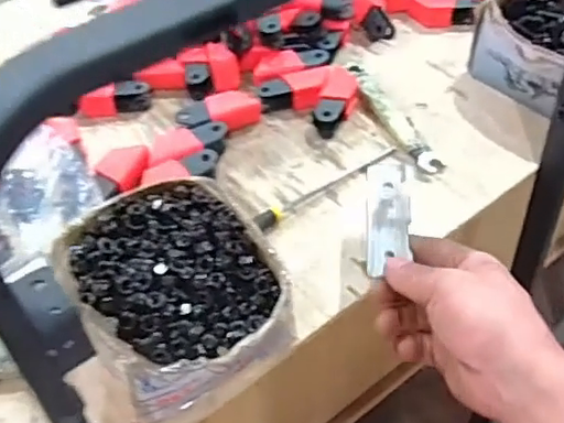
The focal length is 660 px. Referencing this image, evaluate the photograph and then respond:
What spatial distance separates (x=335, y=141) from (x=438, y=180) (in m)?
0.11

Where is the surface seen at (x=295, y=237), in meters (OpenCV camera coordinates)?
(0.012, 0.023, 0.587)

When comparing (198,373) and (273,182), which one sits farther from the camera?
(273,182)

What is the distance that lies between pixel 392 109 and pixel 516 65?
128 mm

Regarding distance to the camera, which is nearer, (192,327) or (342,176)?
(192,327)

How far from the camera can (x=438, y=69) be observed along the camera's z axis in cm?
74.3

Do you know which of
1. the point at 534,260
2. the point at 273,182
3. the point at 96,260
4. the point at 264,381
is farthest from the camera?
the point at 264,381

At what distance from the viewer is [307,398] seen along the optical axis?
3.230 feet

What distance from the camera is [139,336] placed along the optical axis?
1.441 ft

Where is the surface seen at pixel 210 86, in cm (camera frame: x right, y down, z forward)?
(-7.8, -13.7, 72.4)

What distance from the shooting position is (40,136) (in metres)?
0.61

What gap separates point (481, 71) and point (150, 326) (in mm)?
464

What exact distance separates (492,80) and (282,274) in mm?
376

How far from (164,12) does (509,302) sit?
27.2 cm

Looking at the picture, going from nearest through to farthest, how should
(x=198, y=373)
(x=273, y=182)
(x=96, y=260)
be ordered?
(x=198, y=373)
(x=96, y=260)
(x=273, y=182)

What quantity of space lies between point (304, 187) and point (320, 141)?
0.228 feet

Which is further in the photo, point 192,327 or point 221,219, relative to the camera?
point 221,219

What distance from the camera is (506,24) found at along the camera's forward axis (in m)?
0.66

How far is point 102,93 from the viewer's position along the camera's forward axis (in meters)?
0.67

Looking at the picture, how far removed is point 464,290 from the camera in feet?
1.34

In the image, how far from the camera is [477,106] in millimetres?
704

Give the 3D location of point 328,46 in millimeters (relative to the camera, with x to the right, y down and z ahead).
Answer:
(53, -186, 745)

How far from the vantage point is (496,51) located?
678mm
